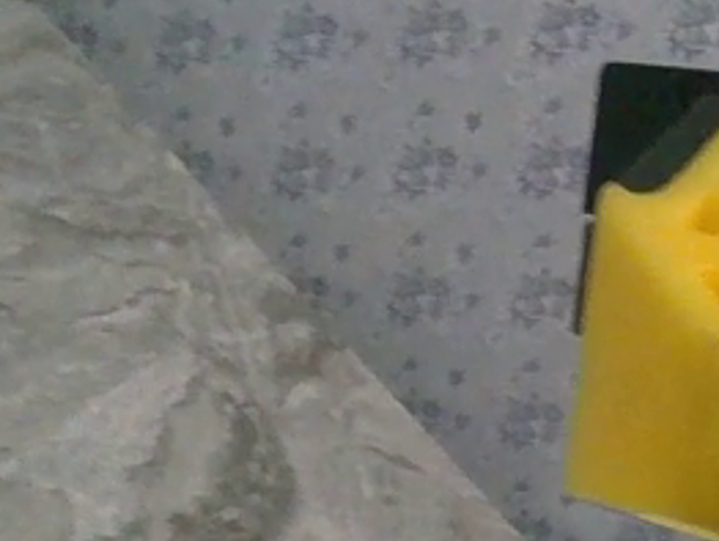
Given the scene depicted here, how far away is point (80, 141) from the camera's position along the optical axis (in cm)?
67.4

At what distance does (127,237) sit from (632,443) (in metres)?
0.570

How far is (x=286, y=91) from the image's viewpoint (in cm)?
74.2

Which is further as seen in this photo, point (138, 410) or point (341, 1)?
point (341, 1)

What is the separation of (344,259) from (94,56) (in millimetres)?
222

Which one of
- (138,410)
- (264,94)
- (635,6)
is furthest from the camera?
(264,94)

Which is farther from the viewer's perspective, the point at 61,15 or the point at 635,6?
the point at 61,15

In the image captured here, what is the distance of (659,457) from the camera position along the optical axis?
0.082 meters

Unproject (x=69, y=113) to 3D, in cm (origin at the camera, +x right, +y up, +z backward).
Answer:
(-16.8, 9.0, -68.8)

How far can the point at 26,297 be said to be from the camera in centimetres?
53.3

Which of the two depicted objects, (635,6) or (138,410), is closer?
(138,410)

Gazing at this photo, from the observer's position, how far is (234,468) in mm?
545

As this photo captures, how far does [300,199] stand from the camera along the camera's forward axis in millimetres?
747

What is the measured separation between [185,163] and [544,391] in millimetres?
290

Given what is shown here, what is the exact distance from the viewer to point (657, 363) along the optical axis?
8.4 centimetres

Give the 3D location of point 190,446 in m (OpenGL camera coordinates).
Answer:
(-0.080, -0.086, -0.534)

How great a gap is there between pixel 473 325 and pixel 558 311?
5.8cm

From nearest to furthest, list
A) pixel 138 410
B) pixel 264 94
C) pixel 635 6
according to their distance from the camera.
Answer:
1. pixel 138 410
2. pixel 635 6
3. pixel 264 94

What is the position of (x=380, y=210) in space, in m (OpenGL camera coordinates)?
(0.016, 0.038, -0.727)

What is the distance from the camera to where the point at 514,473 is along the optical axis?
2.349 ft

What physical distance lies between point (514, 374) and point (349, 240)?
0.142 m

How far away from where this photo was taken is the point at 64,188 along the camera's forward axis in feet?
2.056

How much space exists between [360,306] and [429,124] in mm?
129
